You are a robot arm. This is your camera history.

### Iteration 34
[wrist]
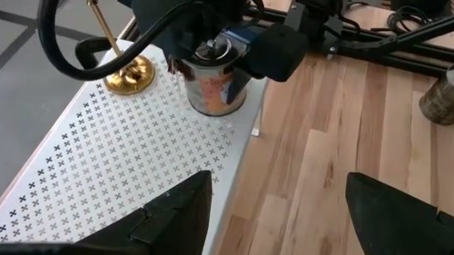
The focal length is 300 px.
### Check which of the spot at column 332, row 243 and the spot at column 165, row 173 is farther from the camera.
When the spot at column 332, row 243 and the spot at column 165, row 173 are compared by camera distance, the farther is the spot at column 332, row 243.


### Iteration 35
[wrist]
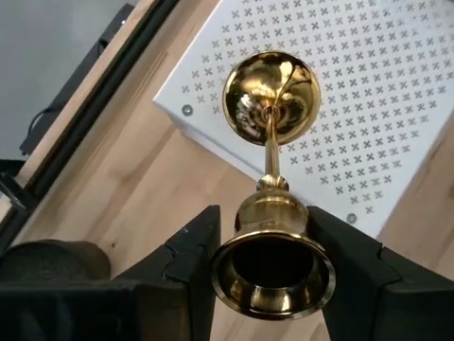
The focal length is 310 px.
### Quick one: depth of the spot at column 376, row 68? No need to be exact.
From the look of it, the spot at column 376, row 68 is 271 mm from the camera.


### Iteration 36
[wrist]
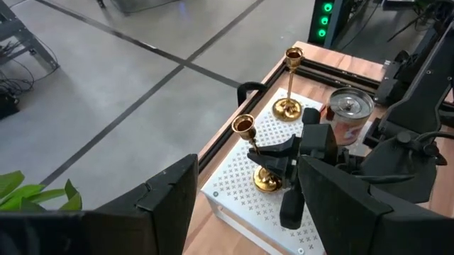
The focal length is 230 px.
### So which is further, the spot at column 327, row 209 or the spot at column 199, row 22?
Looking at the spot at column 327, row 209 and the spot at column 199, row 22, the one further back is the spot at column 199, row 22.


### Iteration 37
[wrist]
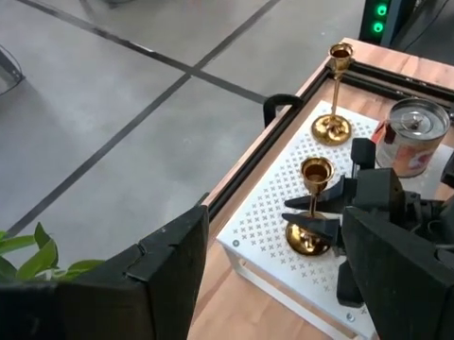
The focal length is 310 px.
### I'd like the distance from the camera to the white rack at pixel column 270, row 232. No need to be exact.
The white rack at pixel column 270, row 232 has a depth from the camera of 431 mm.

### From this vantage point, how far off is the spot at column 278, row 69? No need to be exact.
The spot at column 278, row 69 sits 2204 mm from the camera.

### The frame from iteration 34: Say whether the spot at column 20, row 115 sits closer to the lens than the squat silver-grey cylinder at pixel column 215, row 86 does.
no

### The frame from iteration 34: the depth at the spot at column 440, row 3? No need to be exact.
In camera coordinates, the spot at column 440, row 3 has a depth of 1793 mm.

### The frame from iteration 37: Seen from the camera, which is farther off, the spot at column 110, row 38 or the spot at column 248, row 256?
For the spot at column 110, row 38 versus the spot at column 248, row 256, the deeper object is the spot at column 110, row 38.

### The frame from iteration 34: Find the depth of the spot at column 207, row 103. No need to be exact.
The distance from the camera to the spot at column 207, row 103 is 352 mm.

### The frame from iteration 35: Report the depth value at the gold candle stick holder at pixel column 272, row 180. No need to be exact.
The z-distance from the camera to the gold candle stick holder at pixel column 272, row 180 is 112 mm.

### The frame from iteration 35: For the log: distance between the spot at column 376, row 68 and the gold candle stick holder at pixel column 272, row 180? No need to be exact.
The distance from the spot at column 376, row 68 to the gold candle stick holder at pixel column 272, row 180 is 220 mm.

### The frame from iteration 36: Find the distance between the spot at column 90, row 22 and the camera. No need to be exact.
The distance from the camera to the spot at column 90, row 22 is 3118 mm.

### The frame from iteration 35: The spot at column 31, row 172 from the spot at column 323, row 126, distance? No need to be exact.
distance from the spot at column 31, row 172 to the spot at column 323, row 126 is roughly 360 mm

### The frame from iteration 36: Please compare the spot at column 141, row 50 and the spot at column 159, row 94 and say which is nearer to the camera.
Between the spot at column 141, row 50 and the spot at column 159, row 94, the one that comes first in depth is the spot at column 159, row 94.

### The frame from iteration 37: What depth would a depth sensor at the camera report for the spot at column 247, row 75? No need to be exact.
From the lens, the spot at column 247, row 75 is about 2222 mm away.

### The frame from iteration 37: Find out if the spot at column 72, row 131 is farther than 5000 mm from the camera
no

